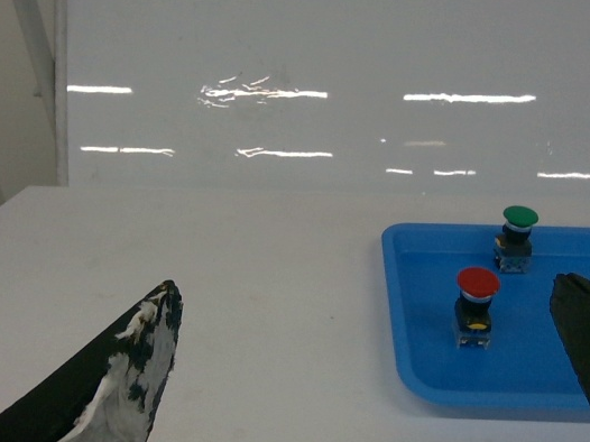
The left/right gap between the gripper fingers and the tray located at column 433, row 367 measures 3.5 inches to the right.
